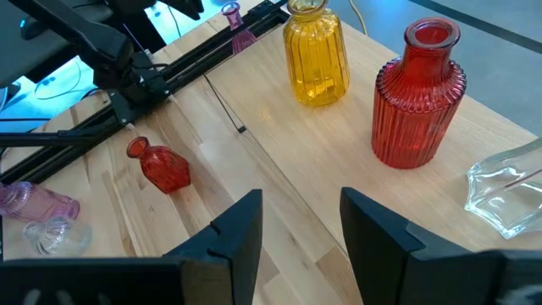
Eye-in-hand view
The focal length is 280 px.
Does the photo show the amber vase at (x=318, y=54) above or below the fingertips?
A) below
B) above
B) above
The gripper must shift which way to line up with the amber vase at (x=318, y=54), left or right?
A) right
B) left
A) right
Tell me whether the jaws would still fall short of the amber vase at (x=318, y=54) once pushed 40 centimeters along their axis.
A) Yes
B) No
B) No
